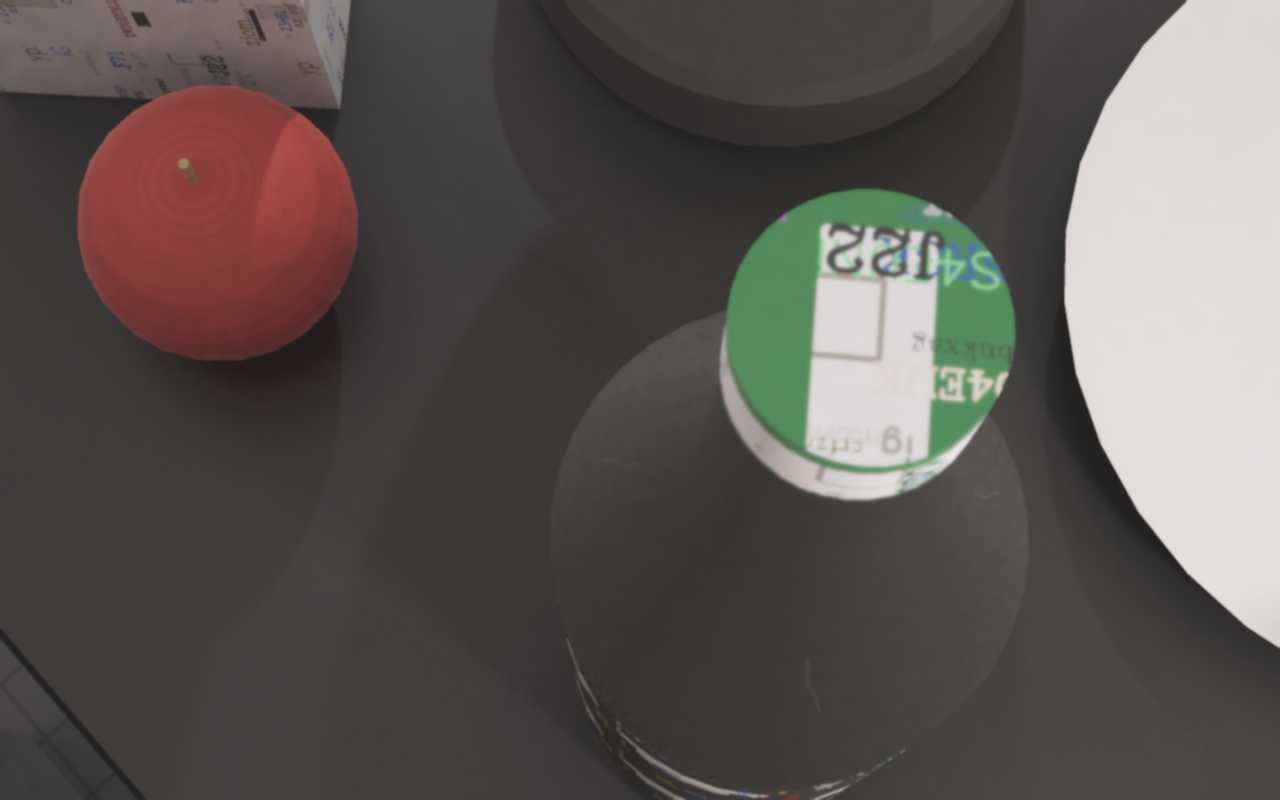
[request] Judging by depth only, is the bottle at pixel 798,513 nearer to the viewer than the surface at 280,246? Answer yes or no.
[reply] Yes.
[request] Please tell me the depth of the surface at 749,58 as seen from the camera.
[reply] 50.6 cm.
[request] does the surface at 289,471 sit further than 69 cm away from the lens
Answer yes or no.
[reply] No.
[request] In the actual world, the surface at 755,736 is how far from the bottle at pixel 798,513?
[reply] 7.6 cm.
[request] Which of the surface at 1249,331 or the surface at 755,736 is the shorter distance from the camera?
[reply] The surface at 755,736.
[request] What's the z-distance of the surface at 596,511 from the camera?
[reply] 30.6 cm.
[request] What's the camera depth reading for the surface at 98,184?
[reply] 47.8 cm.
